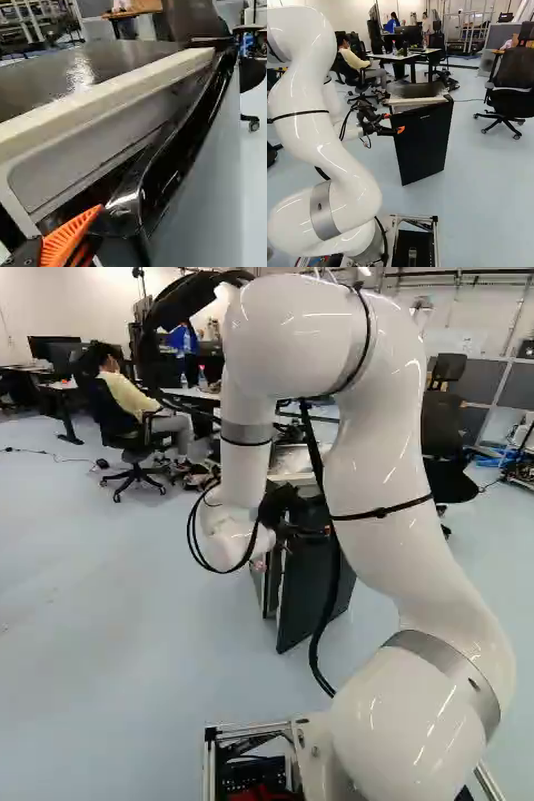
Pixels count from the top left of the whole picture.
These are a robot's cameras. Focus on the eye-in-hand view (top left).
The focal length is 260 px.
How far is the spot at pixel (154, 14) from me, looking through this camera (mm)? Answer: 3390 mm.
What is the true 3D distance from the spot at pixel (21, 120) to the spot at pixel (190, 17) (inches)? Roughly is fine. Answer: 60 in.
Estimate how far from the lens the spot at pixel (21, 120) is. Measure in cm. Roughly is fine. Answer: 32 cm.
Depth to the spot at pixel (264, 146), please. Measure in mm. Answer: 1458 mm.
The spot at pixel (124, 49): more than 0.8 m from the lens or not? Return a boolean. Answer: False
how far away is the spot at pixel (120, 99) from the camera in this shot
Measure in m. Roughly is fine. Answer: 0.36 m.
